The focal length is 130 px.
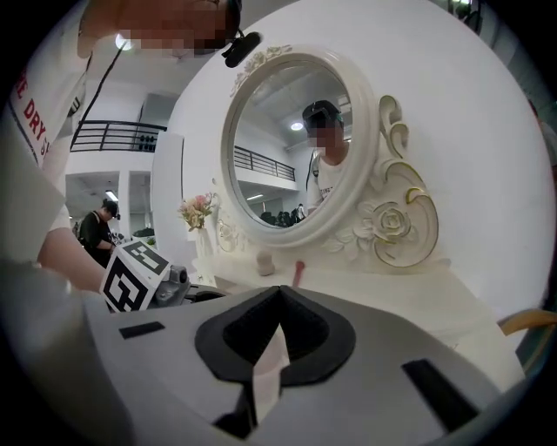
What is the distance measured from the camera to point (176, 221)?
0.973 metres

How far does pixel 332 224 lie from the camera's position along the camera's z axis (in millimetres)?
242

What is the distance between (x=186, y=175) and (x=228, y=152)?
0.706 metres

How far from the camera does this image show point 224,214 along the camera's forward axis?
19.43 inches

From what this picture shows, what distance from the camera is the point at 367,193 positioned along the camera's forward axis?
0.203 m

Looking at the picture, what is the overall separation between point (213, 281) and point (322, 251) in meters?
0.346

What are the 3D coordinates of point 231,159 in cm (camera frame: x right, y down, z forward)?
(-19.3, -24.6, 48.3)

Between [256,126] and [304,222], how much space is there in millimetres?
389

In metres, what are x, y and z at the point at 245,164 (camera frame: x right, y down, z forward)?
(-0.124, -0.207, 0.449)

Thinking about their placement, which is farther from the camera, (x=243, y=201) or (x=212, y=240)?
(x=212, y=240)

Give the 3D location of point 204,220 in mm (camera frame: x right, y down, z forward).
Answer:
(-346, -1, 550)

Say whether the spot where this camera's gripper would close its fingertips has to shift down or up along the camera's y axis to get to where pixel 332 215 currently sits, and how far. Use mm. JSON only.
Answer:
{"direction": "up", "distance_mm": 63}

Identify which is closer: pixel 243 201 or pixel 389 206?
pixel 389 206

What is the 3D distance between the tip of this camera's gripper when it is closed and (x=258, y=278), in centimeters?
21.8

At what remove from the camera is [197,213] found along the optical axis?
508mm

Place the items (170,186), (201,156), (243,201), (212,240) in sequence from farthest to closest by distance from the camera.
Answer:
(170,186) → (201,156) → (212,240) → (243,201)

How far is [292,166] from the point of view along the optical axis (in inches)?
13.27

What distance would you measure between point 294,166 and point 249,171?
0.602 feet

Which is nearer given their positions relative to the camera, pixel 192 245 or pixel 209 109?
pixel 209 109

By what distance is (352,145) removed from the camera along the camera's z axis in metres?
0.202

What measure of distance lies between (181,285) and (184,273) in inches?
0.64

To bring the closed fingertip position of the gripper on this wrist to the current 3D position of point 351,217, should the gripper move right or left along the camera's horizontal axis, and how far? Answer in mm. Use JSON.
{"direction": "right", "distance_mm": 140}

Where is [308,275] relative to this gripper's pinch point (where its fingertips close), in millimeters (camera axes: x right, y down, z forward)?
(69, 66, 163)

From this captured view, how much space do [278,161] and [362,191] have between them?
25.1cm

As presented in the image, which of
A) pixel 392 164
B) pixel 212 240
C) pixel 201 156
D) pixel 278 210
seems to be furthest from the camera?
pixel 201 156

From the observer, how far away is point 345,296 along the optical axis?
19.6 cm

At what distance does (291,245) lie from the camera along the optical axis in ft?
0.989
